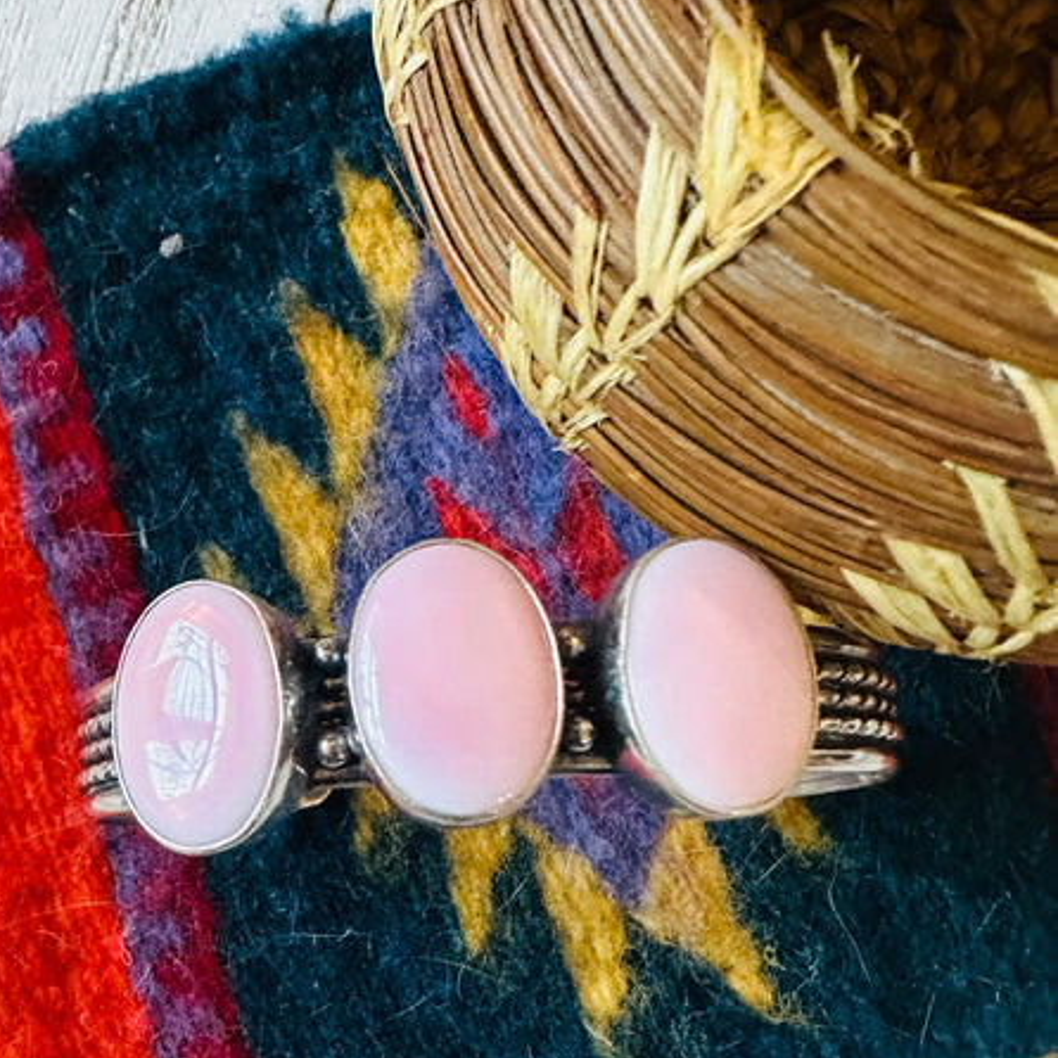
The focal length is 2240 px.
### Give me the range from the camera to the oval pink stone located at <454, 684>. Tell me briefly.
Roughly 17.1 centimeters from the viewpoint.

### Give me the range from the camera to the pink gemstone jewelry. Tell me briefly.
Roughly 17.1 centimeters from the viewpoint.

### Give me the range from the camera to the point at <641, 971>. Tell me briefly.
Roughly 20.3 centimeters from the viewpoint.

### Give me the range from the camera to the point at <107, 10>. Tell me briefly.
Roughly 22.5 centimeters from the viewpoint.

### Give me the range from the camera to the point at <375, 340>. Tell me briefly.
Roughly 21.3 centimeters from the viewpoint.

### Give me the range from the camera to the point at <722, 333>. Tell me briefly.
Roughly 15.2 centimeters from the viewpoint.

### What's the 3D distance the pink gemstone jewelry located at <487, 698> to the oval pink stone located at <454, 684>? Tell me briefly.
They're about 0.3 centimeters apart.

